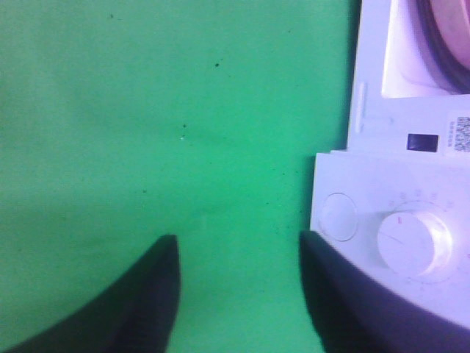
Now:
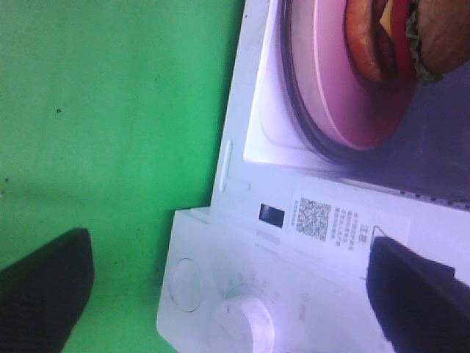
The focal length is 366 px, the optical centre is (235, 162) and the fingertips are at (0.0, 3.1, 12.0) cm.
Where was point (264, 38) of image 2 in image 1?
out of view
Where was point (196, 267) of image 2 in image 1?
[348, 198]
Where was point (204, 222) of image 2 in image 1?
[350, 156]
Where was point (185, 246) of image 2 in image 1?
[332, 183]
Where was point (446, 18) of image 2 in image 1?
out of view
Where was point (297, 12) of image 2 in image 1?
out of view
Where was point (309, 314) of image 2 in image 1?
out of view
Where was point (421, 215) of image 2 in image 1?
out of view
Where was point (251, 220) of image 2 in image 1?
[398, 151]
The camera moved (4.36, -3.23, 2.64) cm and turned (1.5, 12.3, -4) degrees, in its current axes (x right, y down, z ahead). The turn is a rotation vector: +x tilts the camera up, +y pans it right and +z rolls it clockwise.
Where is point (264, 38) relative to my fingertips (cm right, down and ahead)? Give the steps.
Same point in image 1: out of view, so can't triangulate
Estimated depth: about 23.8 cm
Right of the camera = (x - centre x) * depth / focal length = (264 - 235) * 23.8 / 366 = 1.9 cm
Down from the camera = (y - centre y) * depth / focal length = (38 - 162) * 23.8 / 366 = -8.1 cm
From the fingertips = (right, down, depth) - fingertips = (1.9, -8.1, 23.8) - (0.0, 3.1, 12.0) = (1.9, -11.2, 11.8) cm
Between the fingers? no
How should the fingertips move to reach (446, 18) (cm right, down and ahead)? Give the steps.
Same point in image 1: out of view, so can't triangulate
Estimated depth: about 27.0 cm
Right of the camera: about 15.3 cm
Down from the camera: about -10.5 cm
From the fingertips = (right, down, depth) - fingertips = (15.3, -10.5, 27.0) - (0.0, 3.1, 12.0) = (15.3, -13.6, 15.0) cm
Between the fingers? no
